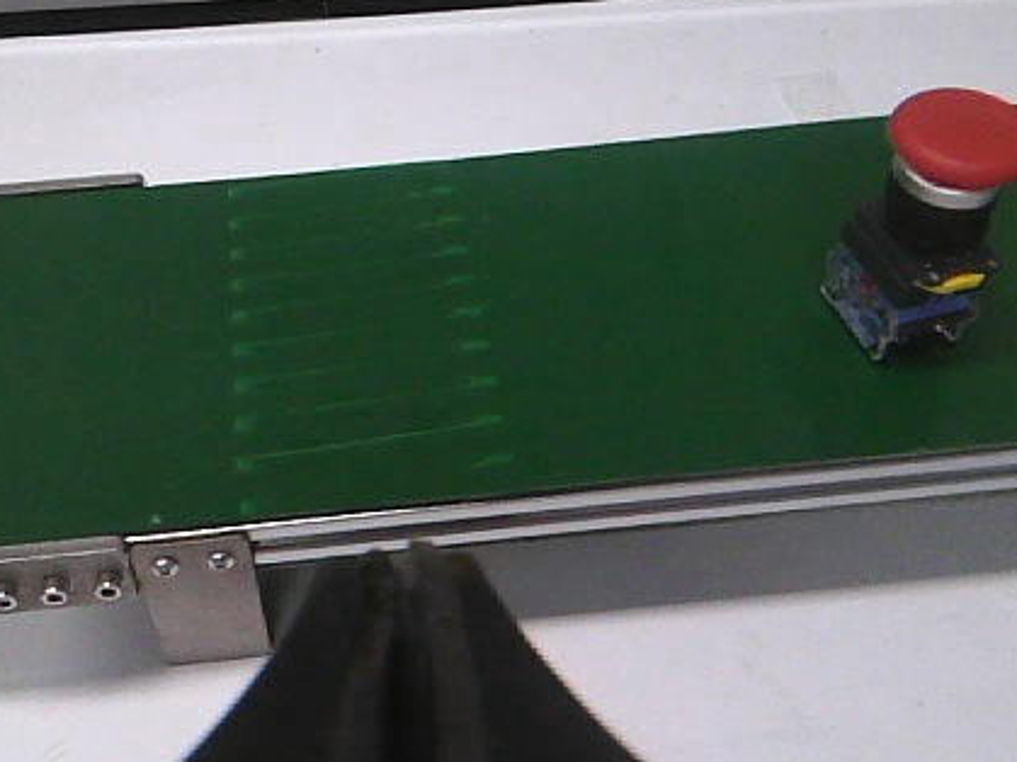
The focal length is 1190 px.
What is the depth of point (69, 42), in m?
0.607
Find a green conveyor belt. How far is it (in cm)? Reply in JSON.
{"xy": [185, 355], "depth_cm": 37.5}
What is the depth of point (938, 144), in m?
0.325
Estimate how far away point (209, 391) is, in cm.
36.4
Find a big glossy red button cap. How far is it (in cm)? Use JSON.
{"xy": [962, 137], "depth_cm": 32.5}
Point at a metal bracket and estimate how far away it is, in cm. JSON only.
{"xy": [195, 583], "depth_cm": 34.6}
